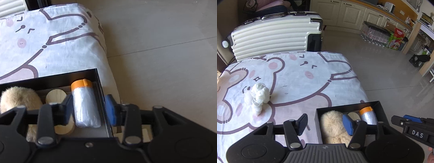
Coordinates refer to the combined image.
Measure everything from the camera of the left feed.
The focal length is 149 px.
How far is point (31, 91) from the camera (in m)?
0.258
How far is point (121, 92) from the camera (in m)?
0.490
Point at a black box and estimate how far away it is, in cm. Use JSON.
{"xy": [47, 79], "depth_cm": 26.5}
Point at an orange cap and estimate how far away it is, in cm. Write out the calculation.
Position in the image: (81, 83)
Opposite edges: (70, 86), (91, 82)
Apparent size = √((91 − 70)² + (86 − 82)²) = 21 px
Physical size ≈ 4.1 cm
Distance from the camera = focal length × physical size ÷ apparent size = 149 × 4.1 ÷ 21 = 29.1 cm
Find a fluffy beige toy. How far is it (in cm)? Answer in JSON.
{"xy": [17, 98], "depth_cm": 22.7}
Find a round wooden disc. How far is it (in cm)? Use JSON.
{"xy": [55, 96], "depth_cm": 27.9}
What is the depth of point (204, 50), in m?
0.571
